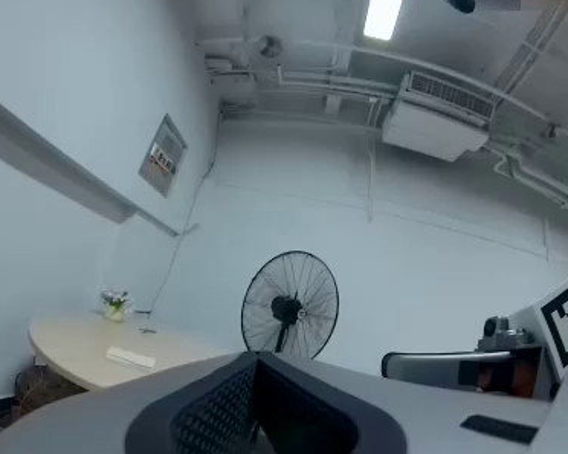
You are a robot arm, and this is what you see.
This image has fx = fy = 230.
[request] How far away does the pale round-edged table located at column 124, row 358 sit from the point where this was shot? (Unit: m)
[reply] 0.58
[request] Would you say the surface at column 263, row 127 sits under 6 metres away from the camera? (yes/no)
[reply] yes
[request] How far does the camera sit from the black round pedestal fan located at column 290, row 301? (Unit: m)
[reply] 1.49
[request] How far into the scene is the surface at column 219, row 165, counting from the camera? (Unit: m)
[reply] 2.55
[request] Is the surface at column 277, row 89 further away from the camera than the surface at column 266, row 297? (yes/no)
[reply] yes
[request] Tell me the distance between the camera and the surface at column 419, row 216. (Unit: m)
[reply] 2.30
[request] I'm wondering how far the pale round-edged table located at column 124, row 358 is from the black round pedestal fan located at column 290, row 301. (Unit: m)
[reply] 1.07
[request] Tell me the distance from the viewpoint to the surface at column 183, row 100. (Unit: m)
[reply] 1.80
